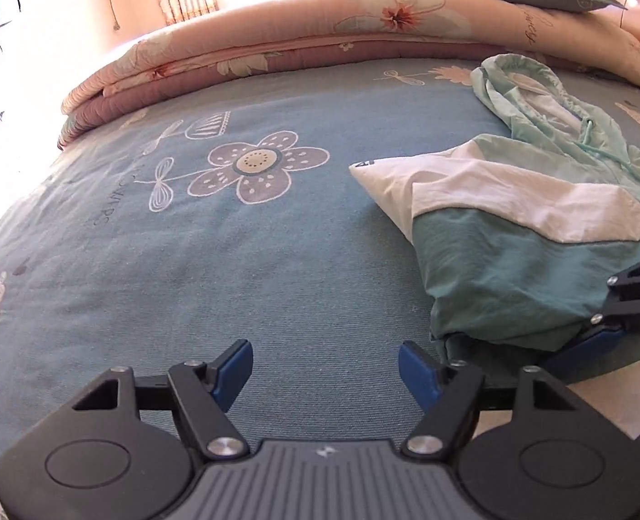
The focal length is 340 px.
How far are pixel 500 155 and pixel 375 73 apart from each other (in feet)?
1.350

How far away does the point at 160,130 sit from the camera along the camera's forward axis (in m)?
0.579

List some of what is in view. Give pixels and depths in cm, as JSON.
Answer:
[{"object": "folded pink floral quilt", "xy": [284, 46], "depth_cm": 70.5}]

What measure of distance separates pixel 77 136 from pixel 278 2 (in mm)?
747

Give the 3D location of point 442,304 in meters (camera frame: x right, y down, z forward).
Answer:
(0.065, 0.023, 0.171)

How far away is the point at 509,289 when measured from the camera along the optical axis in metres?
0.160

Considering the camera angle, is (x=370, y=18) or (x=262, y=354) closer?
(x=262, y=354)

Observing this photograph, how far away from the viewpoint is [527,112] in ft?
1.211

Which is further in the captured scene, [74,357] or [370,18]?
[370,18]

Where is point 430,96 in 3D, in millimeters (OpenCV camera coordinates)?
(181, -272, 492)

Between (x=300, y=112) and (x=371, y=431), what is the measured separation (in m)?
0.474

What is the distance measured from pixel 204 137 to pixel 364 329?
426mm

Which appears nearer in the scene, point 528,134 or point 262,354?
point 262,354

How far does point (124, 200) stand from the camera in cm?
40.8

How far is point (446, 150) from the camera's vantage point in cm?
35.0

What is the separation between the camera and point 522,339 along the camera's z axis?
0.519 ft

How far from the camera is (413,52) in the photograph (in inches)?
27.11

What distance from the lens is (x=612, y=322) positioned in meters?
0.123
